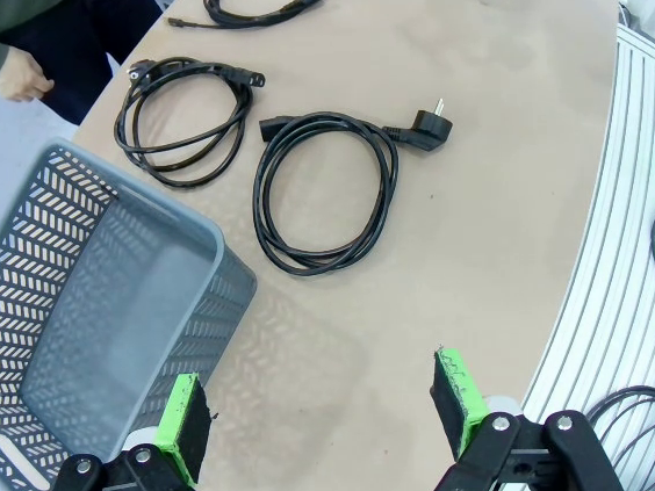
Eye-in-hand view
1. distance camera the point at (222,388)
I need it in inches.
Looks like 14.8 in.
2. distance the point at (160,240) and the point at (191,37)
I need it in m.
0.276 m or so.
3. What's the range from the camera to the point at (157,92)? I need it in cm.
Approximately 46.6 cm.
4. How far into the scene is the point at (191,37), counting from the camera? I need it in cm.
Roughly 48.3 cm from the viewpoint.
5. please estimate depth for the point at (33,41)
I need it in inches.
Depth: 23.3 in.
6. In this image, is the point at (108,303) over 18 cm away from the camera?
yes
